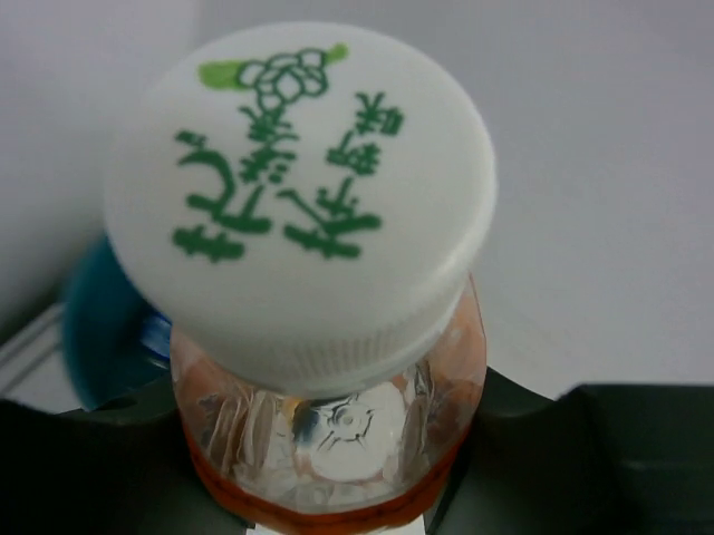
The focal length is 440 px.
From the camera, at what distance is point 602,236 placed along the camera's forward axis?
522mm

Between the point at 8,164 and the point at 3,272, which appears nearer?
the point at 8,164

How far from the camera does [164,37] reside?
1.794 feet

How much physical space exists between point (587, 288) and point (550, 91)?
0.851ft

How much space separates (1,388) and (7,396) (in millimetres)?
14

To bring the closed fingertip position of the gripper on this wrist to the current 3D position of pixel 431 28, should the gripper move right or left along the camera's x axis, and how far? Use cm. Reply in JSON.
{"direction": "right", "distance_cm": 8.5}

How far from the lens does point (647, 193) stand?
47.0 centimetres

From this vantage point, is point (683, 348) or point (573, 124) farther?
point (683, 348)

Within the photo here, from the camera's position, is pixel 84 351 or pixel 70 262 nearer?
pixel 84 351

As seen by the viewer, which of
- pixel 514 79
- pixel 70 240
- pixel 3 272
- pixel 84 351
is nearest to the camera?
pixel 84 351

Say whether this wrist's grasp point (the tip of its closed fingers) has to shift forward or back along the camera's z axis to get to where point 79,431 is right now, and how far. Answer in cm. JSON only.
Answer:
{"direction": "back", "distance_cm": 11.7}

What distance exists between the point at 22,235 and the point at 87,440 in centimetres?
62.9

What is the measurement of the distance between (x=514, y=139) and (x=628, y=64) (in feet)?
0.43

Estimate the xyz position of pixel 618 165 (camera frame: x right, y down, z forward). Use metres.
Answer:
(0.281, -0.118, 0.469)

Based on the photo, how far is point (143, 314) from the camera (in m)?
0.47

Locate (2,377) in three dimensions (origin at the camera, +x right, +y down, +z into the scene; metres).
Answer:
(-0.437, 0.127, 0.526)

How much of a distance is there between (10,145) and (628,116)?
627mm

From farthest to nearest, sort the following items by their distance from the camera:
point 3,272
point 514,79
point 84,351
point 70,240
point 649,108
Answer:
point 70,240, point 3,272, point 514,79, point 649,108, point 84,351

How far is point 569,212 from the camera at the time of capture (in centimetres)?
52.9

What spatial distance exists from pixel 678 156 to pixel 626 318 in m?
0.23

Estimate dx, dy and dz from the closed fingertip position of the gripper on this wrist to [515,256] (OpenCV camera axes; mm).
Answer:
(220, -39, 448)

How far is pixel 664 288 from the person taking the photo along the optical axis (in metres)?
0.52

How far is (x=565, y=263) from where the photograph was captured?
1.873ft

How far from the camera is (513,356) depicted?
27.47 inches

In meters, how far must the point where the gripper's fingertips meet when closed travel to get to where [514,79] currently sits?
0.44

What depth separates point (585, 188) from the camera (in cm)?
50.1

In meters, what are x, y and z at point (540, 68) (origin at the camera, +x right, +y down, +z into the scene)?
(0.190, -0.216, 0.455)
